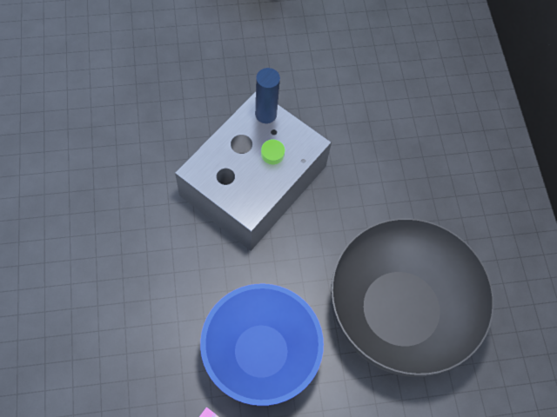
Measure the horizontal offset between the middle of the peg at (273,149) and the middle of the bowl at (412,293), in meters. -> 0.198
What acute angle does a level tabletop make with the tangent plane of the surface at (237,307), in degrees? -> 54
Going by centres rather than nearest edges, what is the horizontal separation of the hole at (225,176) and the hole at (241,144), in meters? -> 0.041
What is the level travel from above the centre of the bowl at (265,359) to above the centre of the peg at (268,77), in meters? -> 0.240
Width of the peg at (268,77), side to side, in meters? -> 0.023
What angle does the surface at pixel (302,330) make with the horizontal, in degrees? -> 53
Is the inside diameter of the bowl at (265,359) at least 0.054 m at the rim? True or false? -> True
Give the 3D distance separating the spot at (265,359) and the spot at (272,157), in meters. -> 0.200
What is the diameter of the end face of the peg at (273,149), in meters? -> 0.024
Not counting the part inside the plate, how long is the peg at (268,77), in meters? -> 0.067
